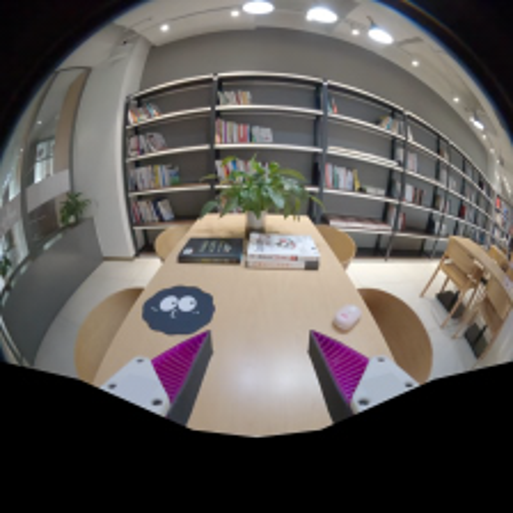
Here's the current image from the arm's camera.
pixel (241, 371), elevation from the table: 0mm
